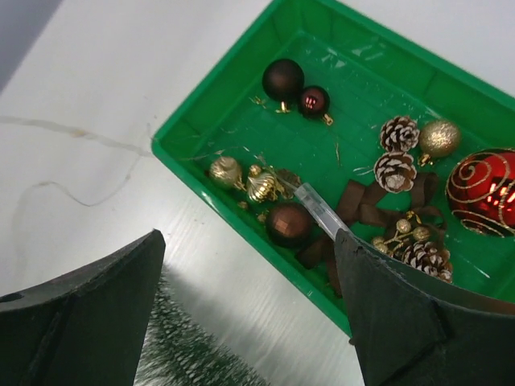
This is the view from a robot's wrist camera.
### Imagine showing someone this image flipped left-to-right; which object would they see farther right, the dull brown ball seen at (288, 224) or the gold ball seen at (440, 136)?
the dull brown ball

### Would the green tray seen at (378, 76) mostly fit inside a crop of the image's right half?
yes

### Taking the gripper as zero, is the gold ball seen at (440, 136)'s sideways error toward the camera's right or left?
right

